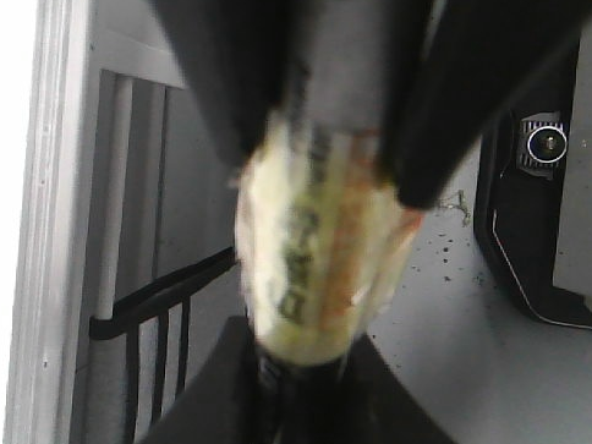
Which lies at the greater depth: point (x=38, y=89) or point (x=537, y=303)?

Looks like point (x=537, y=303).

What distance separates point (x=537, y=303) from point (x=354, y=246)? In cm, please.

Around 84.4 cm, point to point.

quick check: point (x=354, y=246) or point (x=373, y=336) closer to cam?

Point (x=354, y=246) is closest.

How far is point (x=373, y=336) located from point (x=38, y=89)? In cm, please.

approx 89.6 cm

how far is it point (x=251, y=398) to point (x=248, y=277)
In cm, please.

About 2.0 cm apart.

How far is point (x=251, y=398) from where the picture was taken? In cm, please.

Roughly 9.0 cm.

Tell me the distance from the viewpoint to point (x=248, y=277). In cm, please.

The camera is 8.2 cm from point (x=248, y=277).

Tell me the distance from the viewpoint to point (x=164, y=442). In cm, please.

Roughly 7.3 cm from the viewpoint.

